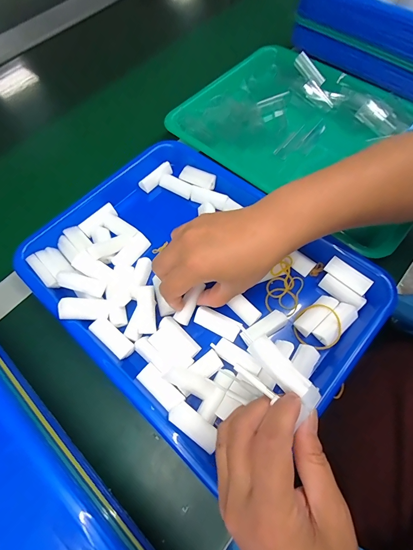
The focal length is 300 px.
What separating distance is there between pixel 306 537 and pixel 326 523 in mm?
17

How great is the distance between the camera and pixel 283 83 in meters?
0.461

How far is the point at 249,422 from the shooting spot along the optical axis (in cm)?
18.0

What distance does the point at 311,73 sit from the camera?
44.3 centimetres

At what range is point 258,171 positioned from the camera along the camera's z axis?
14.53 inches

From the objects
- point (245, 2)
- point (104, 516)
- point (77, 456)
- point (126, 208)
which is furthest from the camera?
point (245, 2)

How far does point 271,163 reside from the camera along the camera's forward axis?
38.7cm

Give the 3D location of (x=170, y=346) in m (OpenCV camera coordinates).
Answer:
(-0.034, 0.067, 0.277)

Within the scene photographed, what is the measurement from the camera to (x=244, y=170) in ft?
1.193

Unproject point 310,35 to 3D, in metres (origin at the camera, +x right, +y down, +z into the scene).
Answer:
(0.153, -0.353, 0.434)

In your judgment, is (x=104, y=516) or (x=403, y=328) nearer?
(x=104, y=516)

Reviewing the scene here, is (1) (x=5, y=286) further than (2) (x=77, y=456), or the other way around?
(1) (x=5, y=286)

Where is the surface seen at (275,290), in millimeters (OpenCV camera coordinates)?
(73, 17, 311)

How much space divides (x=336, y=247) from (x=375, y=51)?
29.5 cm

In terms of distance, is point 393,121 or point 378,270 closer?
point 378,270

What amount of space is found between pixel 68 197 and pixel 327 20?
110.5 centimetres

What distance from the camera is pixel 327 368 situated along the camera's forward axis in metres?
0.275

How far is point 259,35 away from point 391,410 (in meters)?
1.906

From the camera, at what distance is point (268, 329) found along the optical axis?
0.285m

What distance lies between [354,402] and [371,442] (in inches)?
1.77

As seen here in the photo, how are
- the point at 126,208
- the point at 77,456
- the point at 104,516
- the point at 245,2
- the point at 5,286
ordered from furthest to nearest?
the point at 245,2, the point at 126,208, the point at 5,286, the point at 77,456, the point at 104,516

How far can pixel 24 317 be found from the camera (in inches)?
12.39

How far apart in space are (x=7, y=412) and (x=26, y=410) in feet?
0.049
